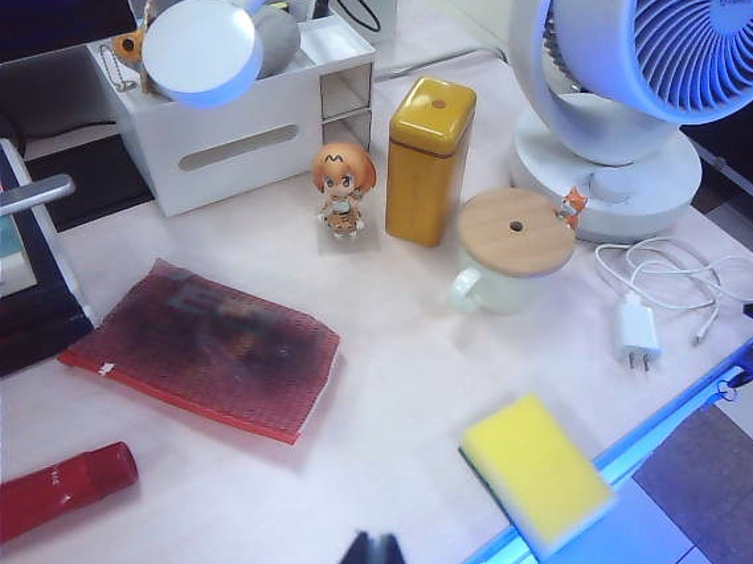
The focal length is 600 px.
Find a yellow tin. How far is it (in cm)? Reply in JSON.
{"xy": [430, 123], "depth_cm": 51.3}
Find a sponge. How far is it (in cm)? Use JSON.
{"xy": [548, 487], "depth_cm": 43.3}
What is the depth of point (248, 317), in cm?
48.9
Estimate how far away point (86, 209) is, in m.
0.59
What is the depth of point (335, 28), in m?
0.62
